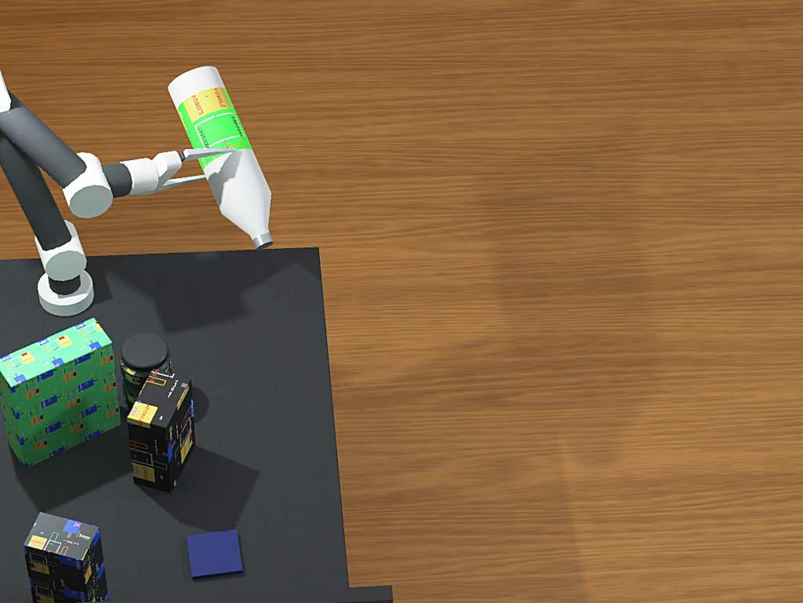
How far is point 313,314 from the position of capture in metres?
3.253

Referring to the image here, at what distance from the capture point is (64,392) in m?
2.942

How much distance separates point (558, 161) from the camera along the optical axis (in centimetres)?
444.3

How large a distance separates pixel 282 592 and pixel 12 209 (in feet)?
7.416

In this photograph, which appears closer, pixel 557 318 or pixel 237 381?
pixel 237 381

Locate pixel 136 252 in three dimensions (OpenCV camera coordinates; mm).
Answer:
(-579, -107, 4194)

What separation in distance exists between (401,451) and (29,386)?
1.125 m

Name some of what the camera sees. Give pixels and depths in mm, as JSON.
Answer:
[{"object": "tile", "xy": [214, 554], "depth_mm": 2902}, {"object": "box", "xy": [59, 392], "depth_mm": 2936}]

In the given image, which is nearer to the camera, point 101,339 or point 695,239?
point 101,339

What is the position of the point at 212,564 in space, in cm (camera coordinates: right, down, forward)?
(-28.3, 39.5, 288.9)

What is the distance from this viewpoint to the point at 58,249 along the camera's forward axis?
10.260ft

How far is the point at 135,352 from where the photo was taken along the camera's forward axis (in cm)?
302.2

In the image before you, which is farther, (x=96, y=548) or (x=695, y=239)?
(x=695, y=239)

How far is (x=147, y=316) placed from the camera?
323.7 centimetres

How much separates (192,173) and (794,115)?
4.715 ft

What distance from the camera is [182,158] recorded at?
3040 mm

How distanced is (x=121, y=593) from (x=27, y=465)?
287 millimetres

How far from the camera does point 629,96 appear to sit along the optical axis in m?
4.607
